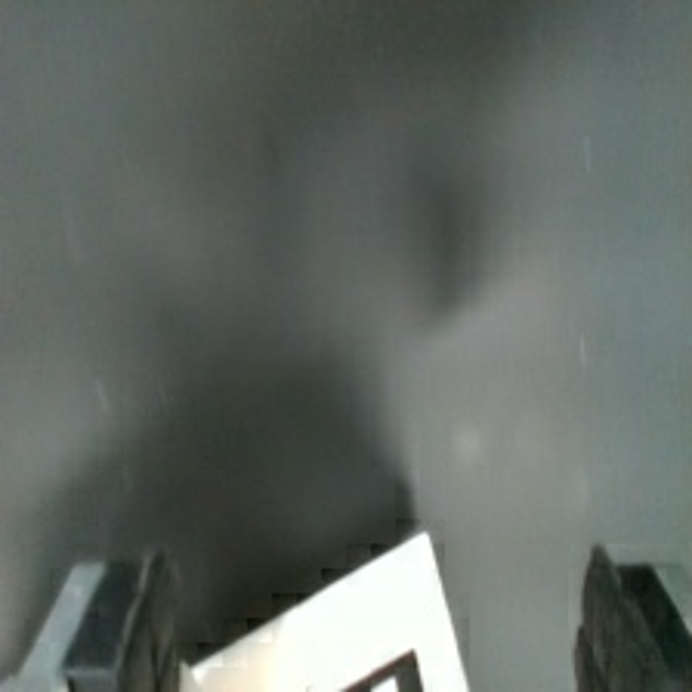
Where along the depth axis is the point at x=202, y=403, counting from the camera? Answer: 0.111 meters
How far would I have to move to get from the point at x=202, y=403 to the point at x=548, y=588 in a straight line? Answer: 0.102 meters
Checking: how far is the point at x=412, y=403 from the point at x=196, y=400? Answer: 0.051 meters
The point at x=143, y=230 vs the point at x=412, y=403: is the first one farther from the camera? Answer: No
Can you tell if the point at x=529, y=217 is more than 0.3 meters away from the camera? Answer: No
